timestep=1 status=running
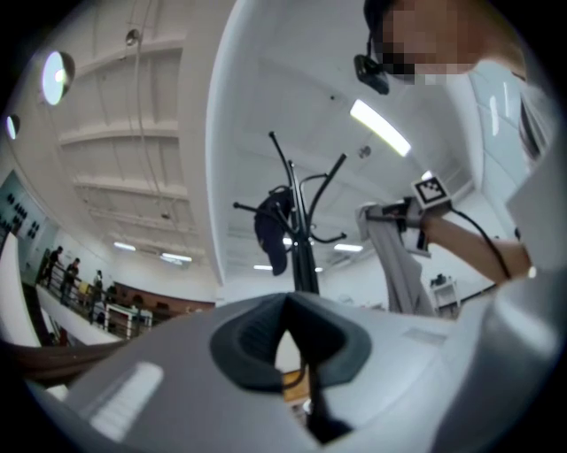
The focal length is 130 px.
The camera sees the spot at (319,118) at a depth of 189cm.
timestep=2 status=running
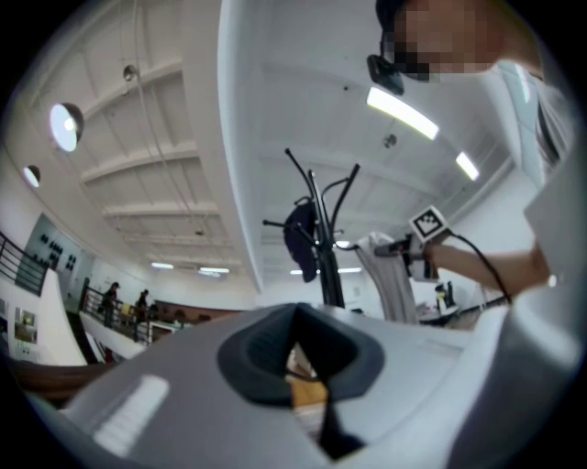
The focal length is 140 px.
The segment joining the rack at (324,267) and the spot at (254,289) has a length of 604cm.
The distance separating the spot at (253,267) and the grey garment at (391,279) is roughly 280cm.
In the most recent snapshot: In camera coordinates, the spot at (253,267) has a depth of 280cm.
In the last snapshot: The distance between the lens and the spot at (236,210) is 133cm.
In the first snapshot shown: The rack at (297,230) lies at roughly 34cm from the camera.
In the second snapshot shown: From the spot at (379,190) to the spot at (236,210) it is 347cm.
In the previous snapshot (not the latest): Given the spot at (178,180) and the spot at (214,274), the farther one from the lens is the spot at (214,274).
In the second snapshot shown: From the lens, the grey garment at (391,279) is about 29cm away.
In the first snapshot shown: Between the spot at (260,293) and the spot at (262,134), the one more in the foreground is the spot at (262,134).
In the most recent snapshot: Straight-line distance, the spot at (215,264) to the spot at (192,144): 450cm.
